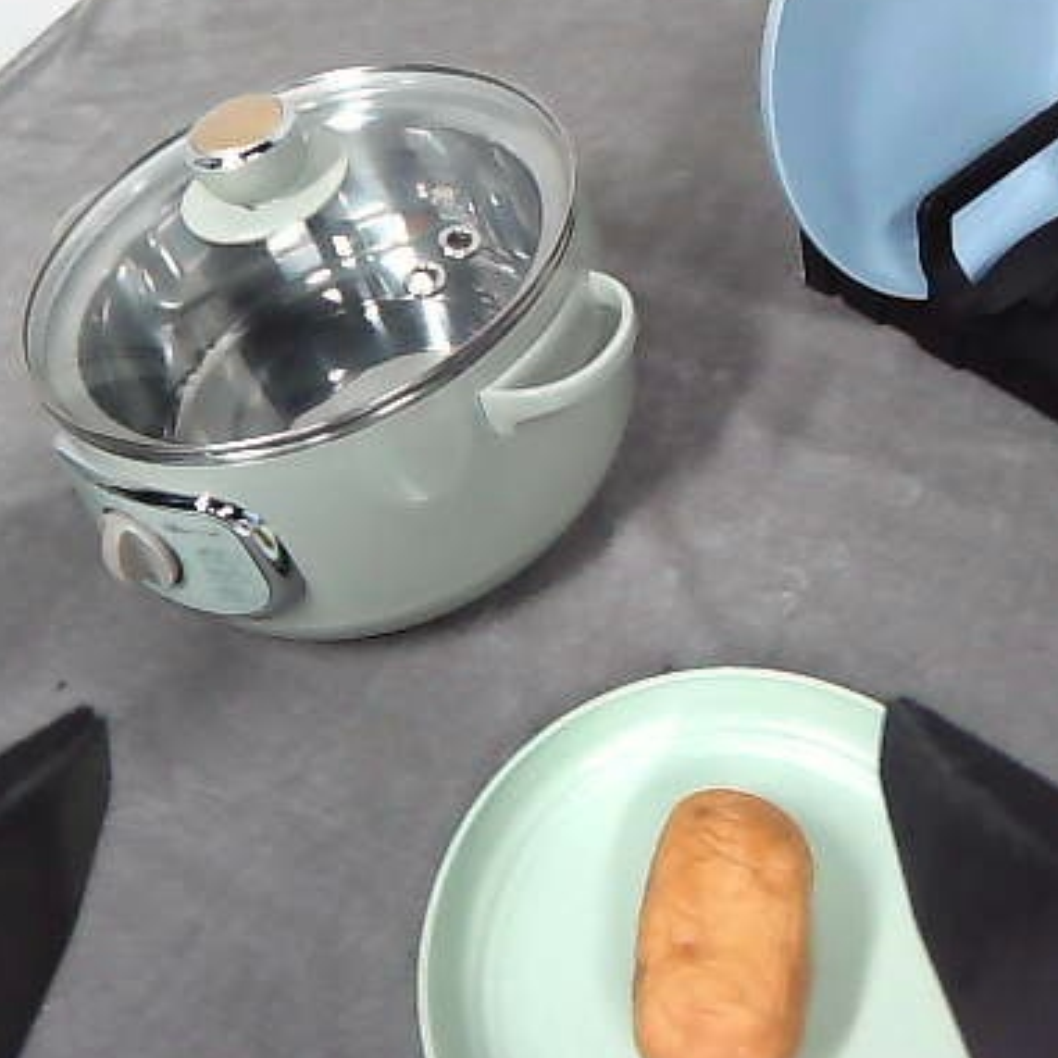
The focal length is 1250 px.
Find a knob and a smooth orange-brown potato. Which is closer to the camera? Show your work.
Knob: at (134, 556), depth ≈ 48.8 cm
Smooth orange-brown potato: at (723, 981), depth ≈ 36.6 cm
Depths: 36.6 < 48.8
Closer to the camera: smooth orange-brown potato
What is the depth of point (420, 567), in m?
0.49
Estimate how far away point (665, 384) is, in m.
0.60
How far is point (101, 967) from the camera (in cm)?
47.4
